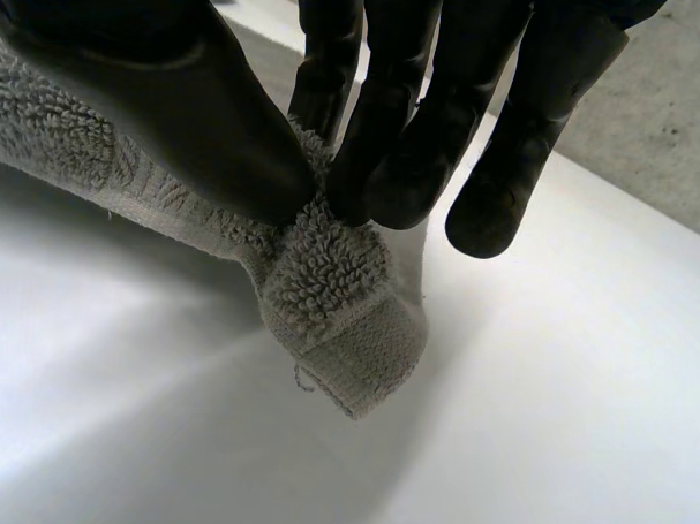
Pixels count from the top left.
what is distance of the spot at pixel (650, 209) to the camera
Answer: ~51.3cm
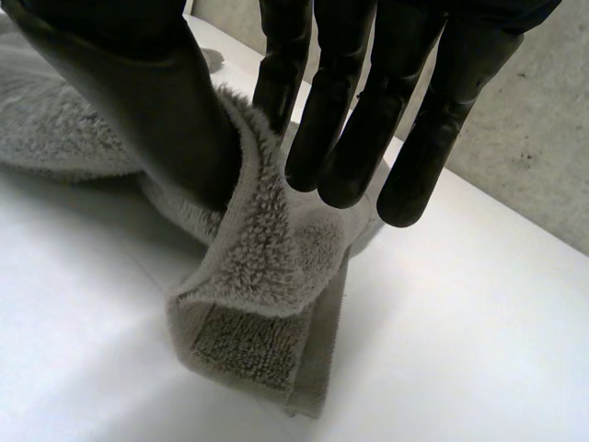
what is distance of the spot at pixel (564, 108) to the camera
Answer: ~49.1cm
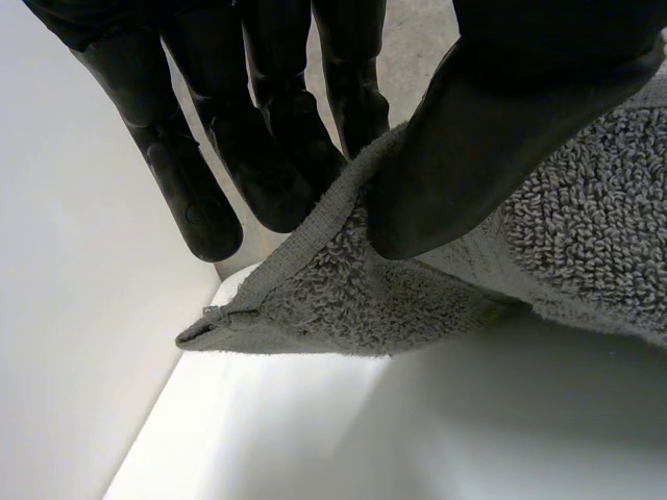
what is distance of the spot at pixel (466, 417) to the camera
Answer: ~24.9cm
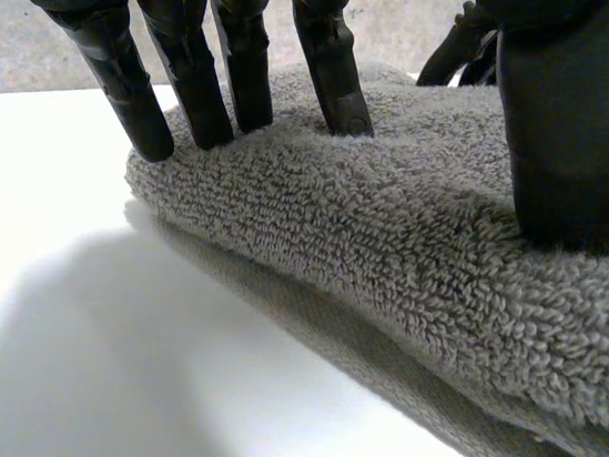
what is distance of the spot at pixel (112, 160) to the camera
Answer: ~37.8cm
